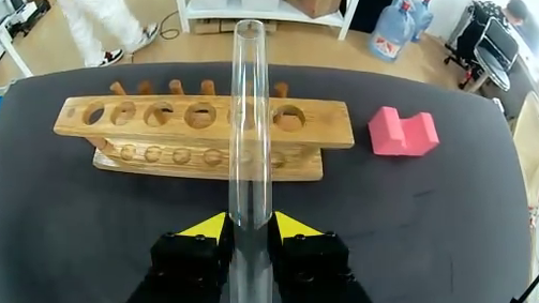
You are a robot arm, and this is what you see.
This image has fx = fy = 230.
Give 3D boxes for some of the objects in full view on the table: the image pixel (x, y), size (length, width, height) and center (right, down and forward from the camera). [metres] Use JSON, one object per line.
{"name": "pink foam block", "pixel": [416, 135], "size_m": [0.083, 0.042, 0.040], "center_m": [0.157, -0.015, 0.235]}

